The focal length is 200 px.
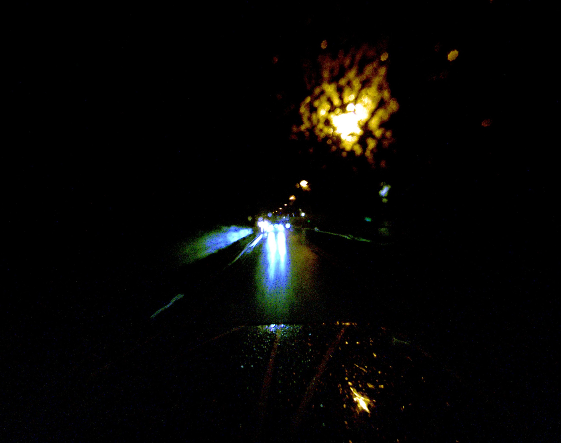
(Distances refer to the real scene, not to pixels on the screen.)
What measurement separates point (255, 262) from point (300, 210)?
41.4 meters

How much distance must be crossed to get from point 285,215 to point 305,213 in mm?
33007

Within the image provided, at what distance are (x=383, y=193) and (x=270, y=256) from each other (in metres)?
8.64

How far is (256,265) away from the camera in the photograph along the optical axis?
766 cm

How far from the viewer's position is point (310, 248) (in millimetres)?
11494

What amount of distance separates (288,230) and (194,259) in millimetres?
25781

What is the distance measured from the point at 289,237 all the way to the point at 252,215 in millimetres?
8460

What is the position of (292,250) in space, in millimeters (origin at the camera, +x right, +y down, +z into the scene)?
(613, 1506, 11000)

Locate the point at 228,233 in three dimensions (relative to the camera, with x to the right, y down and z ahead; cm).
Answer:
(-333, 62, 1245)

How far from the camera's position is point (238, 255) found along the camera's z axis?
9.38m

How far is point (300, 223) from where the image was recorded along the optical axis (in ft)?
164

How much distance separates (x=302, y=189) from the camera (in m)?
21.6

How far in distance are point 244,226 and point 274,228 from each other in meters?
10.7

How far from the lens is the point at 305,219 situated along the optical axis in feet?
147

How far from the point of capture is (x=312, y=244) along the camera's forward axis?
13.1 metres

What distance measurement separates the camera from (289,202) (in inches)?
1463

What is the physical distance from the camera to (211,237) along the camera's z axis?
926 centimetres

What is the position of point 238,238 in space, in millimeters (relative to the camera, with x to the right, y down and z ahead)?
(-3264, 1104, 14970)
